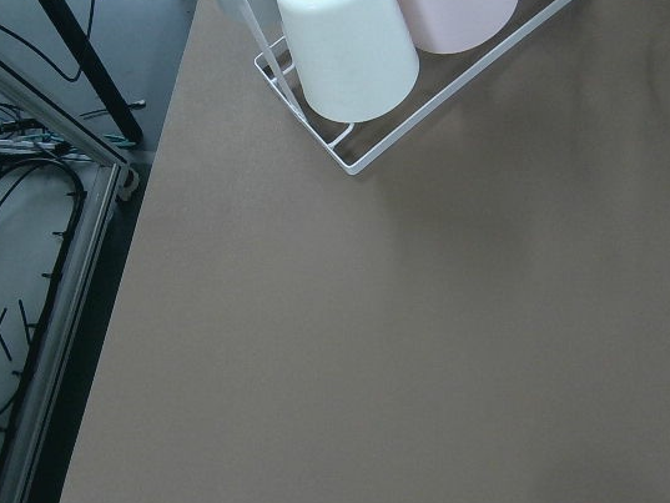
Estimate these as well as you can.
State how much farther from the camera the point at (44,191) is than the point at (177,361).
~97.8 centimeters

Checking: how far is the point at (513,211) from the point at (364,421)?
~17.5 centimeters

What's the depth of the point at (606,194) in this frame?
~39.2 centimeters

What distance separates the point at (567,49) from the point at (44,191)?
~131.3 centimeters

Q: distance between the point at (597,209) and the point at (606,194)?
~1.3 centimeters

